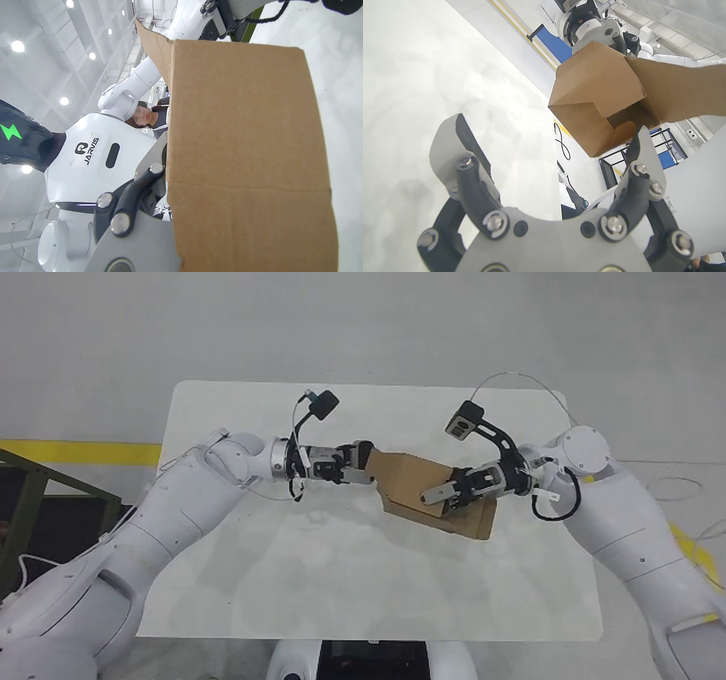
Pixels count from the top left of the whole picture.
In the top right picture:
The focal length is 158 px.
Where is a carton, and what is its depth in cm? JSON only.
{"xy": [593, 96], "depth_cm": 12.8}
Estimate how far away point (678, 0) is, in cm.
421.9
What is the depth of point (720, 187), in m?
0.289
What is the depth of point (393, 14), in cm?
27.9
